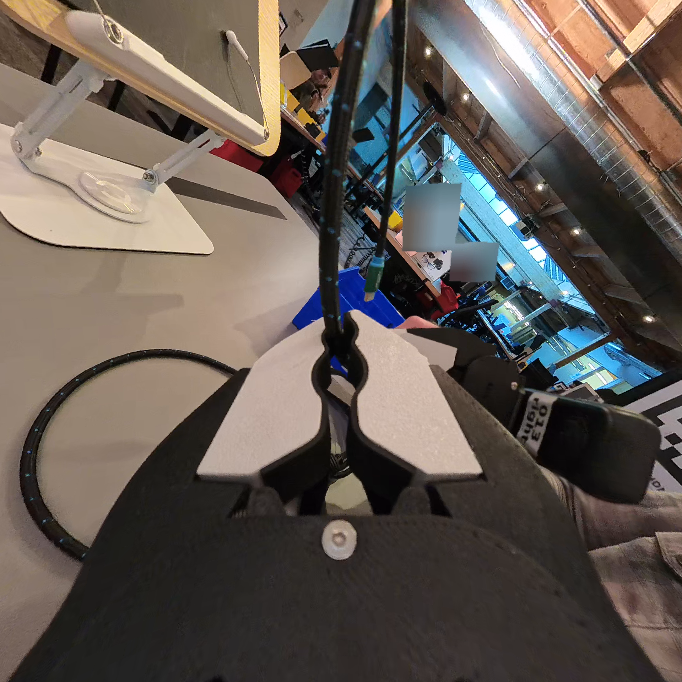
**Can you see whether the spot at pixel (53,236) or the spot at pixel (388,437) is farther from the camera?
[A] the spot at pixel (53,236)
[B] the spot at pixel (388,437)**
A

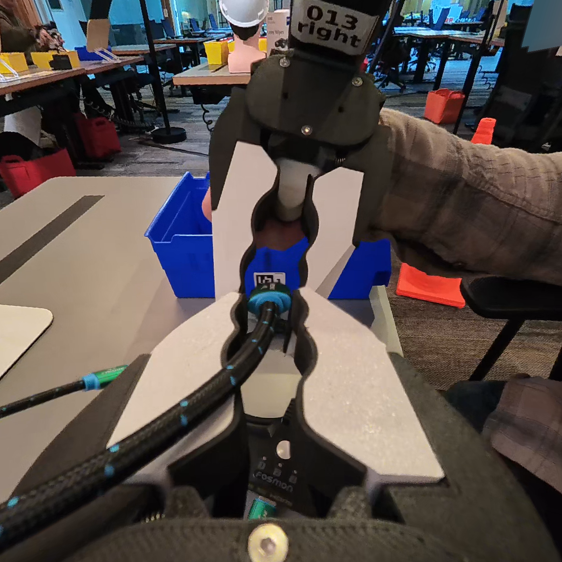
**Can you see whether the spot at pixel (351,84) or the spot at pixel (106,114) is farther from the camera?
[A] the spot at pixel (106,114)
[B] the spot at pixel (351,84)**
A

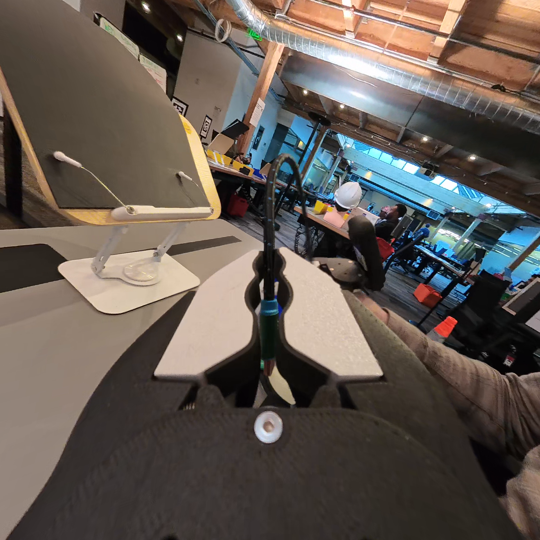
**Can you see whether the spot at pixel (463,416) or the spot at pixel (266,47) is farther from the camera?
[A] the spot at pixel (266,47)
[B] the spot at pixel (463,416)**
A

